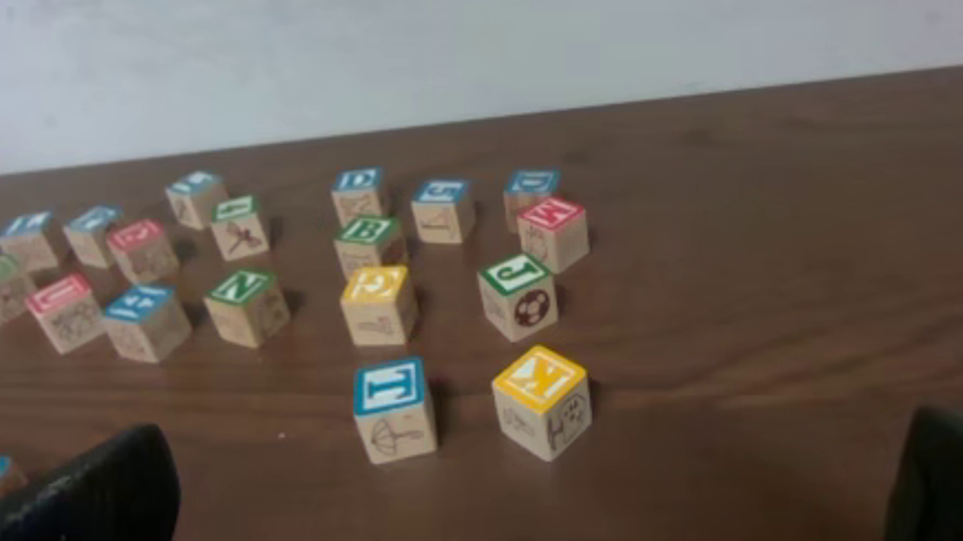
Along where the gripper points, the separation between its tips and the green block at <517, 272> is 10 inches.
Along the gripper's pointing direction, the yellow block at <542, 374> lies ahead of the fingertips by 7 inches.
